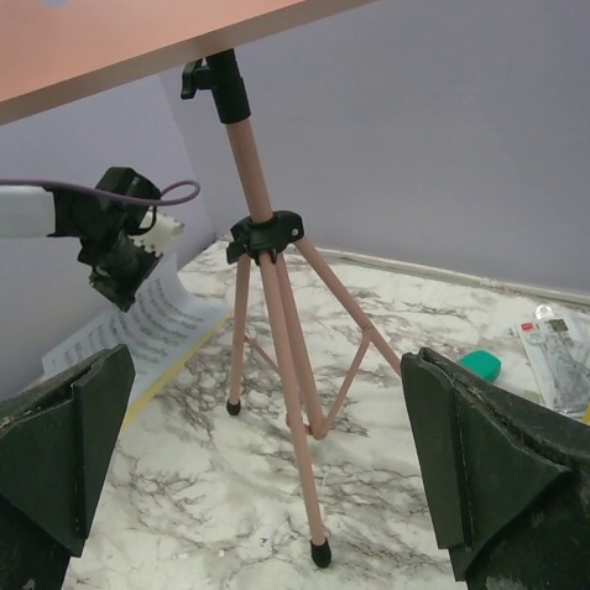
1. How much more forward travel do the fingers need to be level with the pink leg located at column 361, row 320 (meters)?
0.23 meters
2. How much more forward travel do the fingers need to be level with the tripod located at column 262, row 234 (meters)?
0.22 meters
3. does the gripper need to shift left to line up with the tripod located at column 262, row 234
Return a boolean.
true
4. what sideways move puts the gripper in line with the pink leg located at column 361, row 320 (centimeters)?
right 9 centimeters
